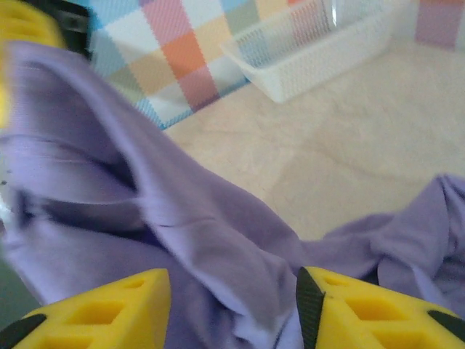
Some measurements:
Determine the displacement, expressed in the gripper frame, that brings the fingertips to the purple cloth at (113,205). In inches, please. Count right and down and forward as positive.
[-2.0, -0.3, 1.3]

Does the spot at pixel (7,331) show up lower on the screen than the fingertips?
yes

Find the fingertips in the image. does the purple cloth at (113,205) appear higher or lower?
higher

